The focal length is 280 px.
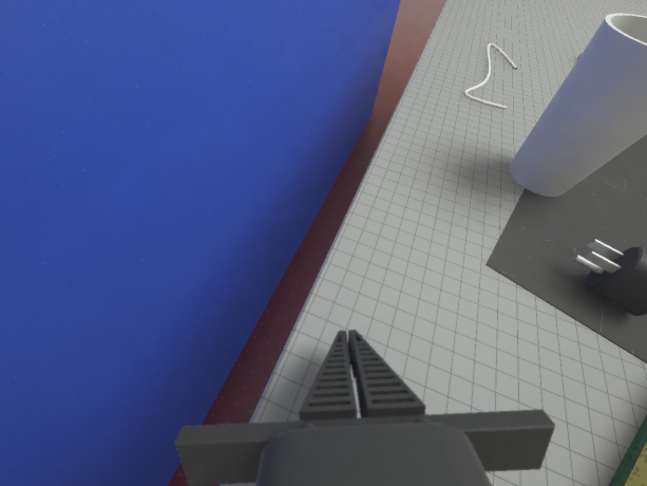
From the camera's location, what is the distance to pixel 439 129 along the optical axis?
0.287m

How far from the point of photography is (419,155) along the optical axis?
0.259m

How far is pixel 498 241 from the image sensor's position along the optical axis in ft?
0.683

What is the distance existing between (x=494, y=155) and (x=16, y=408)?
470 mm

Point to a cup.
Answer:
(595, 107)

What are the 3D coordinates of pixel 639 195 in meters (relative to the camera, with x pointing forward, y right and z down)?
(0.255, 0.289, -0.043)

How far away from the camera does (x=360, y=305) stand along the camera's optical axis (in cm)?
17.0

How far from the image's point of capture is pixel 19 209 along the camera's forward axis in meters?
0.178

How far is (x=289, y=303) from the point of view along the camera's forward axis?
88.2 centimetres

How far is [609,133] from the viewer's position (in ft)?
0.612

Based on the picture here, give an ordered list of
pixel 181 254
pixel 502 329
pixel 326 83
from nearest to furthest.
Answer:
1. pixel 502 329
2. pixel 181 254
3. pixel 326 83

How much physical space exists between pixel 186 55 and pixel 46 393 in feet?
1.074

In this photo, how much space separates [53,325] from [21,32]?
20.7 cm

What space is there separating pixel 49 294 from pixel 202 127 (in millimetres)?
208

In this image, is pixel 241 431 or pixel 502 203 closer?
pixel 241 431

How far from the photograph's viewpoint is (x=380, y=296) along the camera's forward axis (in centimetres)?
17.5

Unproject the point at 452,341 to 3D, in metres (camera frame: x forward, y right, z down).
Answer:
(0.163, 0.075, 0.058)

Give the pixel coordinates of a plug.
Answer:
(624,277)

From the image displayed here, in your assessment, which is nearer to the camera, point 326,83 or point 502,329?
point 502,329
